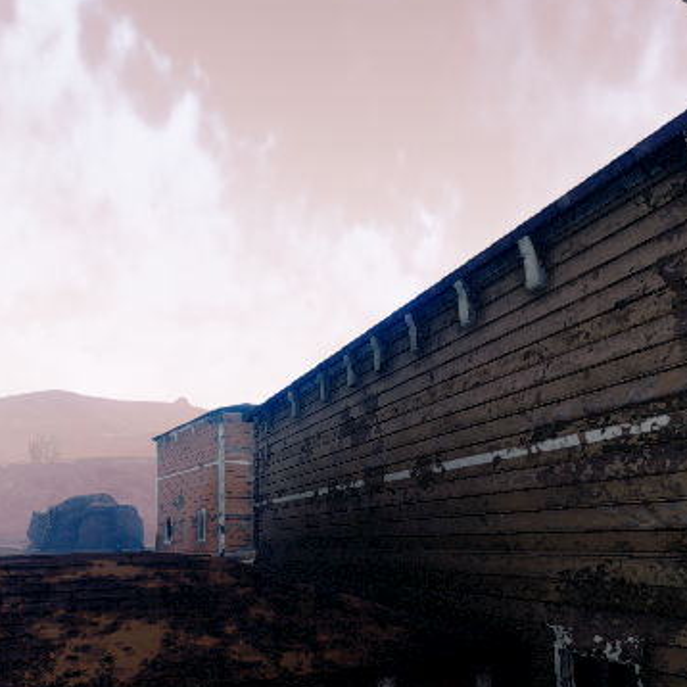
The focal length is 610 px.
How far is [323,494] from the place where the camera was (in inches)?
412

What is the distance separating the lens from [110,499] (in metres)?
60.0

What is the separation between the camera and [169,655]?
444 cm

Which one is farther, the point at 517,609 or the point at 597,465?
the point at 517,609

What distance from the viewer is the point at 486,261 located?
6.79m

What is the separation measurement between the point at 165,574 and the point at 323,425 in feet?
16.9

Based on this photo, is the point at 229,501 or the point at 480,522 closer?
the point at 480,522

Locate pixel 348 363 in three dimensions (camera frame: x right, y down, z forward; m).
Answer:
(0.07, 0.39, 9.78)

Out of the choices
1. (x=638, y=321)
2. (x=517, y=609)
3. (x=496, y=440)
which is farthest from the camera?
(x=496, y=440)

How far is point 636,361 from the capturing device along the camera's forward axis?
5.07m

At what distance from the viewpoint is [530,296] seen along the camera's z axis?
6.34 m

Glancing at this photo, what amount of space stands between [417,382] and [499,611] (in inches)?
123

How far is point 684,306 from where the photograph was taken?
476 cm

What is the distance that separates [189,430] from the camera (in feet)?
90.7

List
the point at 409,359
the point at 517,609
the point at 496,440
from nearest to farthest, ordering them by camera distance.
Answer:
the point at 517,609
the point at 496,440
the point at 409,359

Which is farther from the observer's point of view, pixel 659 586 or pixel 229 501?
pixel 229 501

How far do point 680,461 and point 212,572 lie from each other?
176 inches

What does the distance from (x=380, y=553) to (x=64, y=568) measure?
4285 millimetres

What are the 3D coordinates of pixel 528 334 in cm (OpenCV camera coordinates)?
(185, -3, 629)

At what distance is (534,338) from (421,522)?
284 cm

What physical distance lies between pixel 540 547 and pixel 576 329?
2.08 metres

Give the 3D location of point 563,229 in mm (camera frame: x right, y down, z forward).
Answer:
(2047, -997, 6043)

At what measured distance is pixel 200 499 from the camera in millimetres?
25458
